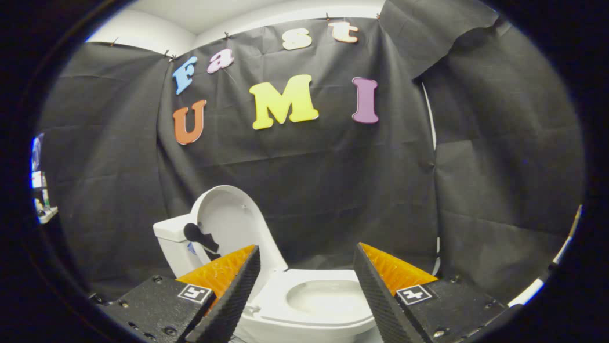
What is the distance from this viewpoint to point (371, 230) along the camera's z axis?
104.6cm

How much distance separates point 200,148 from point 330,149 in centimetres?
86.8

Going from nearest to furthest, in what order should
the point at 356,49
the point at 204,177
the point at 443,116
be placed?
the point at 443,116 < the point at 356,49 < the point at 204,177

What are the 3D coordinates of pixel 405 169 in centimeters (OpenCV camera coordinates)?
(55.5, -1.3, 92.1)

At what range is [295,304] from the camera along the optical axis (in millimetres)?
417

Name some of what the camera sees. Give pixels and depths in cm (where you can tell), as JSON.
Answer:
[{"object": "tank", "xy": [173, 233], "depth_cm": 33.2}, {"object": "white toilet", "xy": [307, 316]}, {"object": "seat ring", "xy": [334, 301]}]

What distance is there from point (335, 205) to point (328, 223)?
0.472 ft

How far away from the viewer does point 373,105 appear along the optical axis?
945 millimetres

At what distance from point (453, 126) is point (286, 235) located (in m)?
1.202

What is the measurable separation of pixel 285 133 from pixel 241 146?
0.296 metres

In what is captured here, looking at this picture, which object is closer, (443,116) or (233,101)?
(443,116)

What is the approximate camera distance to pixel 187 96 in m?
1.141

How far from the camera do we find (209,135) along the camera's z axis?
1.122 metres

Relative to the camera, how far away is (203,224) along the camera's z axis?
42.5 centimetres

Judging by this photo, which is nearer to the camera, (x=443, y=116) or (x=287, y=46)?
(x=443, y=116)

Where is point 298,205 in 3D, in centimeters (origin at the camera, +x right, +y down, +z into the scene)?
(-3.4, 23.6, 110.8)

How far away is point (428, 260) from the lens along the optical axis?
2.790ft

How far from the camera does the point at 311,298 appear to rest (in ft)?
1.506
